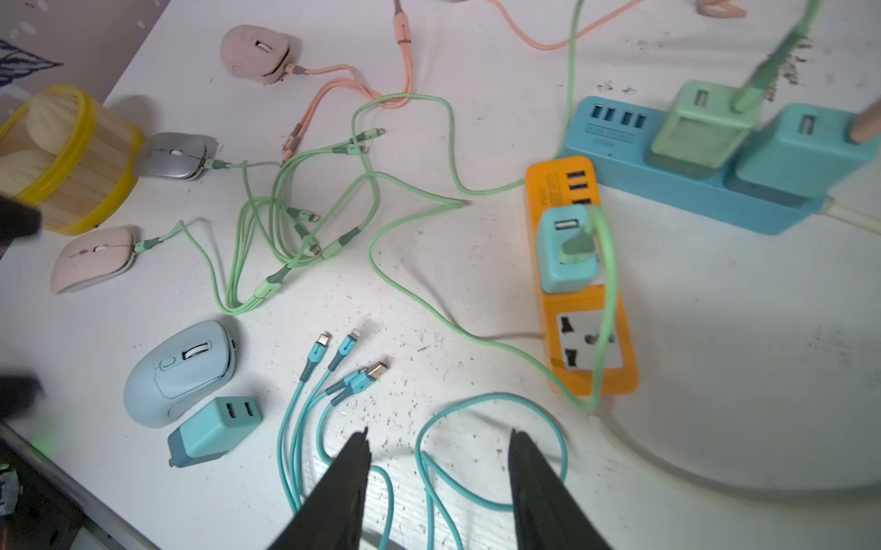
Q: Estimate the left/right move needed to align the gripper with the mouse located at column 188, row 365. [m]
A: left by 0.21 metres
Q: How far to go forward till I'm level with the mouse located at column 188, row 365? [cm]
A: approximately 13 centimetres
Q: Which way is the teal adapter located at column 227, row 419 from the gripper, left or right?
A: left
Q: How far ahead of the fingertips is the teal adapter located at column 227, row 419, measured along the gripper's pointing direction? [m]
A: approximately 0.10 metres
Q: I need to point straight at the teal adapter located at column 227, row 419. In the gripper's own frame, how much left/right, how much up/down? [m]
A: left by 0.16 metres / down by 0.11 metres
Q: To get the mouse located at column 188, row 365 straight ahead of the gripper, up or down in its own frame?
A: down
